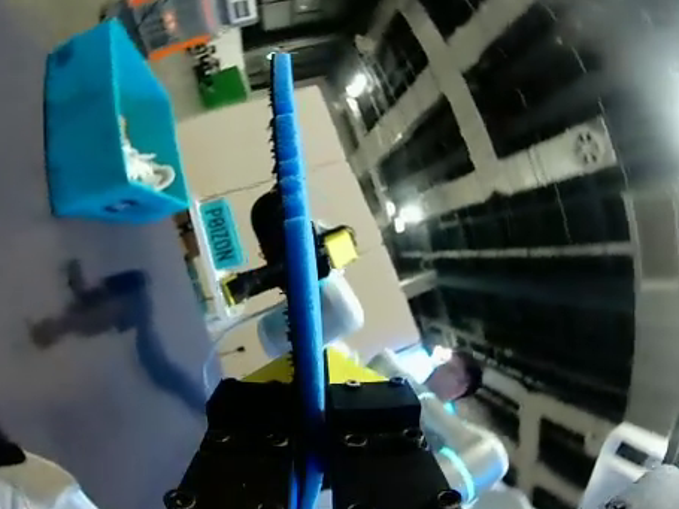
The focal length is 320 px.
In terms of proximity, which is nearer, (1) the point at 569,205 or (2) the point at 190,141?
(2) the point at 190,141

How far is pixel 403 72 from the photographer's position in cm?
626.8

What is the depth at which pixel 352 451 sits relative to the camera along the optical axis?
69 millimetres

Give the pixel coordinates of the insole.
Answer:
[293,221]

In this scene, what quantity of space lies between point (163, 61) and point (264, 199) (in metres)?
5.707

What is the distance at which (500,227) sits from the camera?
18.654 feet

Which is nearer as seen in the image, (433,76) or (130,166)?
(130,166)

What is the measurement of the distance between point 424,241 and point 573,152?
4.493 m

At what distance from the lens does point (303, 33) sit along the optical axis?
699.3 cm

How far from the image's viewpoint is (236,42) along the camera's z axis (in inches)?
243.18

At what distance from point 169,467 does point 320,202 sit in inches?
86.52

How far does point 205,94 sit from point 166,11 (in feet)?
15.153

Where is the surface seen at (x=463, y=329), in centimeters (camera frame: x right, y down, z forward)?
(306.2, 187.0, 724.1)

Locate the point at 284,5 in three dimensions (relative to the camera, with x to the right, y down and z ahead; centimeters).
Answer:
(-124.0, -605.0, 584.5)

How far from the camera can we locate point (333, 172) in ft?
8.224

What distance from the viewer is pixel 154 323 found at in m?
0.582

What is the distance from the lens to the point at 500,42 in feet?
13.130

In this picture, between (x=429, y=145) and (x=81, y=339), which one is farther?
(x=429, y=145)
